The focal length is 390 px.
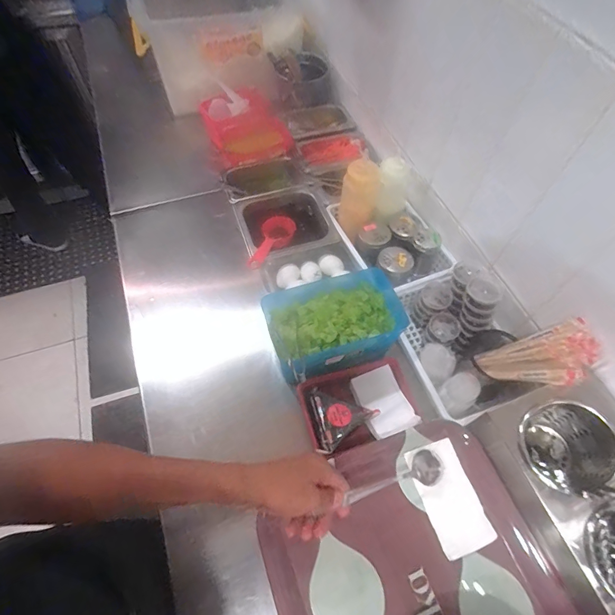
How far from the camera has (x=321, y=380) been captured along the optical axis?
64.2cm

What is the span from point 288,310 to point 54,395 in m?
1.326

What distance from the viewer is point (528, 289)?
59.1cm

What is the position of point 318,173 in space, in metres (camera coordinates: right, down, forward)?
(0.025, -0.310, 0.893)

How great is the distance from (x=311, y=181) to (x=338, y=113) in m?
0.297

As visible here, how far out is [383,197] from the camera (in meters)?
0.748

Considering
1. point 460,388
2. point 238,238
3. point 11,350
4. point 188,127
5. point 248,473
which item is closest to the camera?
point 248,473

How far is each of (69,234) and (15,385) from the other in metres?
0.825

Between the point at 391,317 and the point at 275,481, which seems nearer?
the point at 275,481

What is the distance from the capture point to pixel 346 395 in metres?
0.630

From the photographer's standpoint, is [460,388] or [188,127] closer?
[460,388]

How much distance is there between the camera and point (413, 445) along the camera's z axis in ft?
1.766

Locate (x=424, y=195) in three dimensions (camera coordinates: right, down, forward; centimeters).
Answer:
(24.3, -23.3, 80.3)

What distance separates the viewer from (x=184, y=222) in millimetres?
892

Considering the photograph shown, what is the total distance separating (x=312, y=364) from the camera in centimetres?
59.3

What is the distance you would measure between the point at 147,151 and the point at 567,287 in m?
1.210

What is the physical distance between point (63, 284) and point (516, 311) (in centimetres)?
182.6

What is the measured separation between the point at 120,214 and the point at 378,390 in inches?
26.90

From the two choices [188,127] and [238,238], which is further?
[188,127]

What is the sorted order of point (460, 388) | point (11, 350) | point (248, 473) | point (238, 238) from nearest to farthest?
point (248, 473), point (460, 388), point (238, 238), point (11, 350)

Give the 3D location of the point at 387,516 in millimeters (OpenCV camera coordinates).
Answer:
(103, 271, 501)

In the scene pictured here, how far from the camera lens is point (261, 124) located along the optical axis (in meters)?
1.024

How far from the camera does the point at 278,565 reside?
20.21 inches
